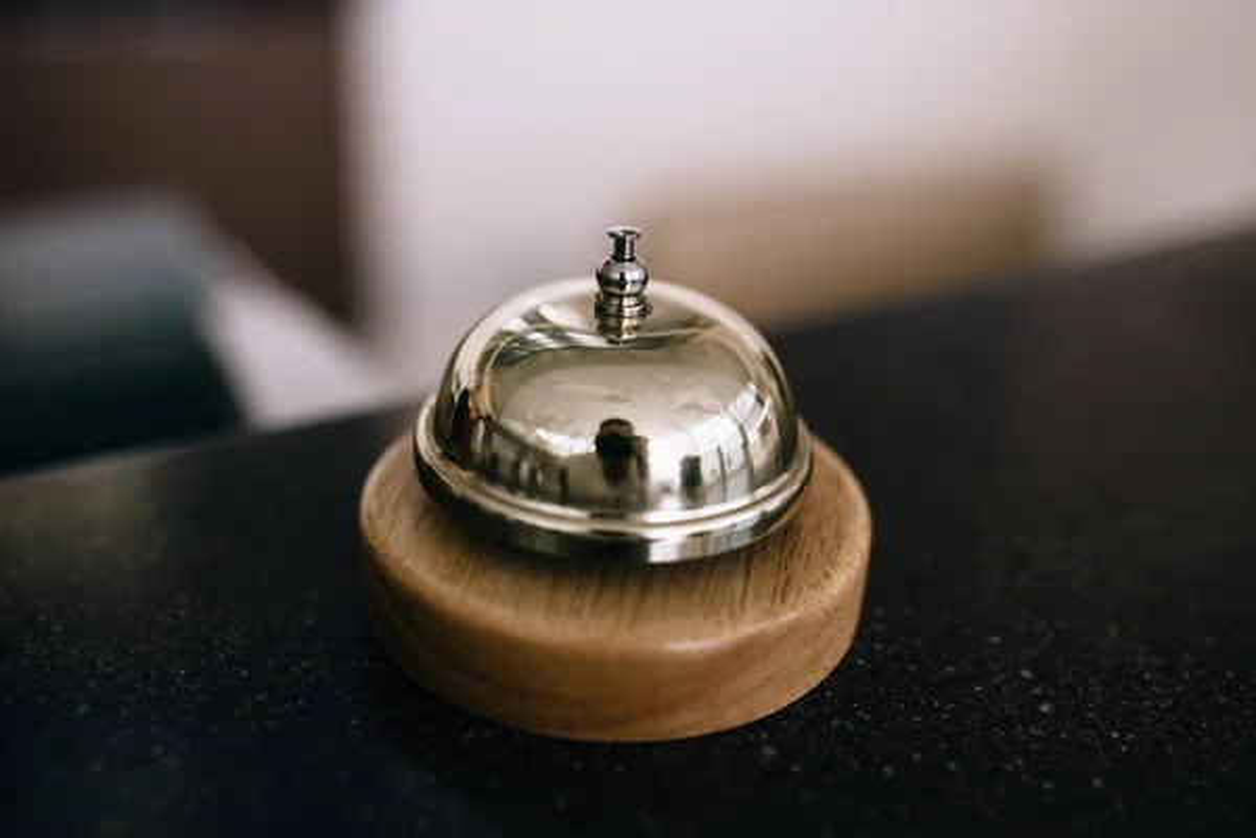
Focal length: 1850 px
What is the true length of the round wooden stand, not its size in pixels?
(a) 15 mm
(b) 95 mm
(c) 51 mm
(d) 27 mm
(b)
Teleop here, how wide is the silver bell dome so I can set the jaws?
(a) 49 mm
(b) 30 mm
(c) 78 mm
(c)
